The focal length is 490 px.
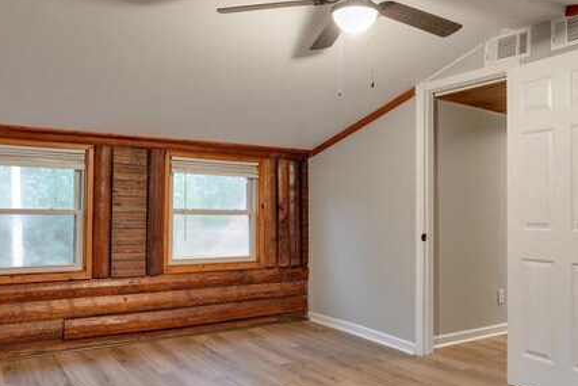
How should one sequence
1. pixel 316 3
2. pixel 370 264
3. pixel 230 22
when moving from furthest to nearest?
1. pixel 370 264
2. pixel 230 22
3. pixel 316 3

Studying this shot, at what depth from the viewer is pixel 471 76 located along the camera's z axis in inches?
143

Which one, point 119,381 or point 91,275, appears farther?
point 91,275

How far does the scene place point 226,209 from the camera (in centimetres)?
500

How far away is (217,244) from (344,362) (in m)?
1.83

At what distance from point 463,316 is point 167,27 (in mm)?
3443

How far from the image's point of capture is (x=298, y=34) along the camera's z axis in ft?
10.6

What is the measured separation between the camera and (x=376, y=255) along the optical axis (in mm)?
4429

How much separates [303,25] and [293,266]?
2.82 meters

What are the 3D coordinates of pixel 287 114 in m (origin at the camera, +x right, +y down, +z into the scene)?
(-0.01, -0.70, 4.37)

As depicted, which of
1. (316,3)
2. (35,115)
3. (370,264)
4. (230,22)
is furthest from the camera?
(370,264)

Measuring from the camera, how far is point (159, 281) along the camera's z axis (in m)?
4.44

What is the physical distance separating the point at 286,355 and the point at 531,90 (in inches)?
105

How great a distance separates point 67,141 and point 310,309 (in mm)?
2945

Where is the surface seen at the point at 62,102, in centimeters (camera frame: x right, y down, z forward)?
(-166, -66, 359)

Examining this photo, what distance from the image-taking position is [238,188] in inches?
200

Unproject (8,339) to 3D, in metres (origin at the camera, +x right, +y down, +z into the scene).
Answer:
(-2.19, 1.14, 3.78)

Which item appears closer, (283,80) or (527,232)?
(527,232)

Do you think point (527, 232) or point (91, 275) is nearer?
point (527, 232)

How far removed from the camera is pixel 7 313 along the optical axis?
3.79 metres

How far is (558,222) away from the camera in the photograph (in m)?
2.96

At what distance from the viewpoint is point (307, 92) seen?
159 inches

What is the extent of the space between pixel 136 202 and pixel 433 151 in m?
2.65
